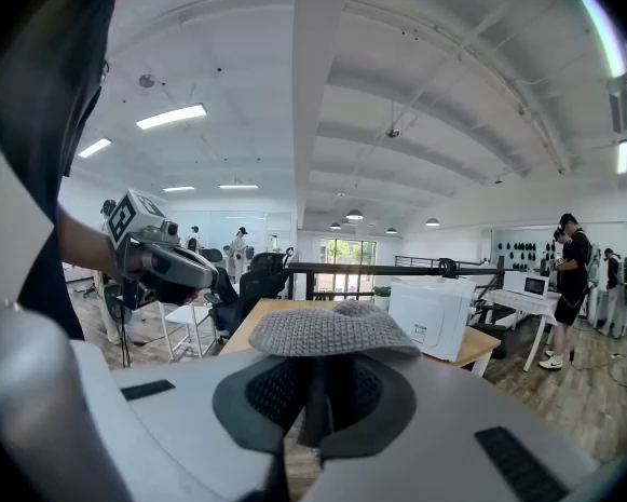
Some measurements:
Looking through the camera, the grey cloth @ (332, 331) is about 7 cm away.
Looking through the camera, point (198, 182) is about 533 cm away.
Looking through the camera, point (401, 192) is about 541 cm away.
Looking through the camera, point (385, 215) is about 668 cm away.
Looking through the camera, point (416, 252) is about 653 cm away.
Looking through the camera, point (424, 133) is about 268 cm away.
